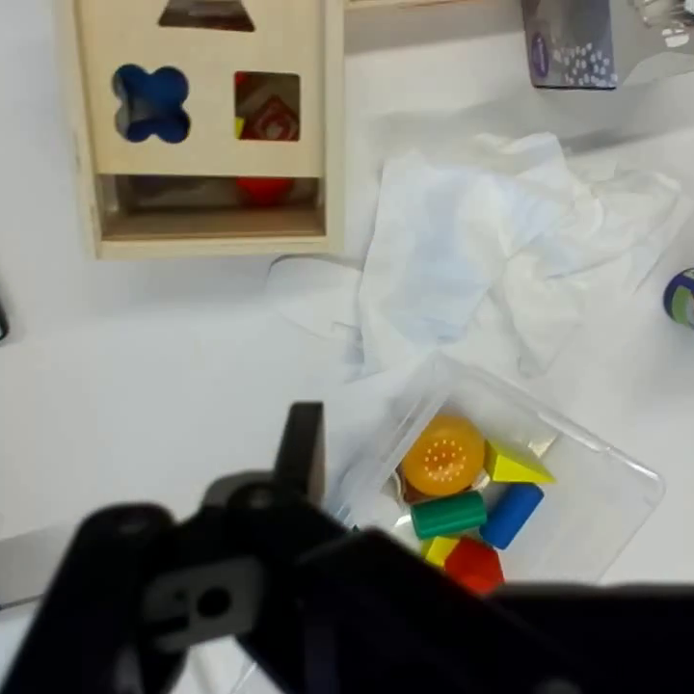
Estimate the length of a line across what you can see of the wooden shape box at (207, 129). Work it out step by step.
Real span: about 13.4 cm
Opposite edges: (78, 129), (342, 129)
Apparent span = 342 - 78 = 264 px
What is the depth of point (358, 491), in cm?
58.9
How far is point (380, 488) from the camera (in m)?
0.57
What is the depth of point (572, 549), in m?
0.60
